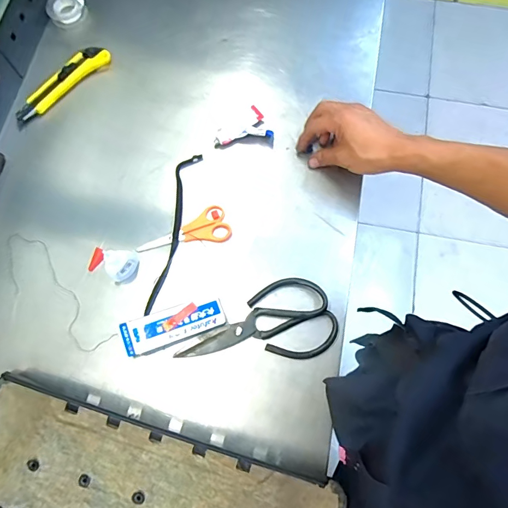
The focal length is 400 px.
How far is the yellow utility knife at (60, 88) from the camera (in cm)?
58.7
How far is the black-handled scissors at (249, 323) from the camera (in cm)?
50.5
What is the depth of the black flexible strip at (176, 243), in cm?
53.2
